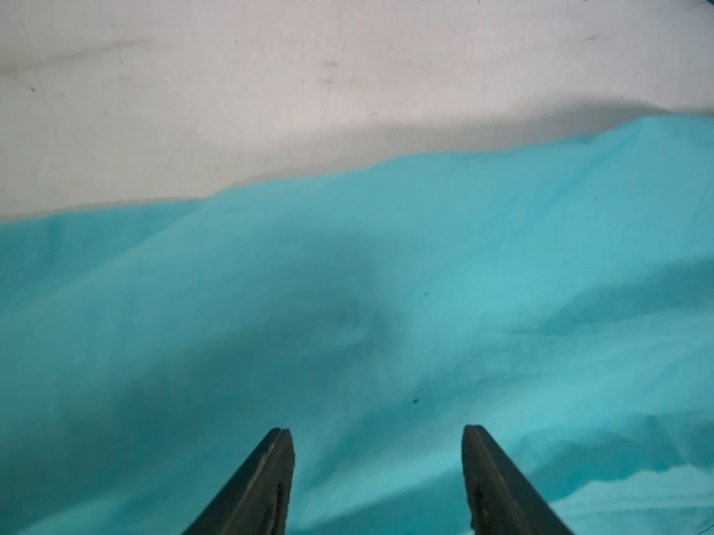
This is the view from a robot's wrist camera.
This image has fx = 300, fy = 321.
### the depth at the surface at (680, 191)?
roughly 14.1 centimetres

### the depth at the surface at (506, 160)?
roughly 13.8 centimetres

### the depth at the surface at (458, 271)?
roughly 13.1 centimetres

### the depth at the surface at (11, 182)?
roughly 10.2 centimetres

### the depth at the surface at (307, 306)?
roughly 12.0 centimetres

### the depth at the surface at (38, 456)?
roughly 10.1 centimetres

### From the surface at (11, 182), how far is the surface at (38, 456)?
roughly 8.5 centimetres

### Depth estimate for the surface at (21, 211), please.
roughly 10.3 centimetres

